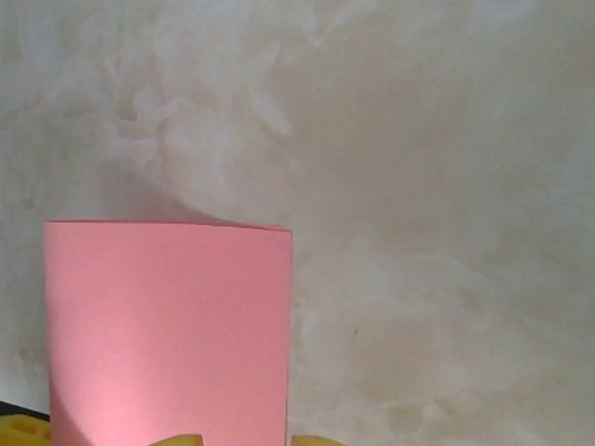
Input: Length of the straight line joining point (427, 271) and point (340, 220)? [centimeters] Just the number.
Output: 2.6
Input: In terms of depth, which comes first from the camera: point (163, 99) or point (325, 274)?
Output: point (325, 274)
Input: depth of point (67, 315)
[centimeters] Just the number.
Output: 17.1
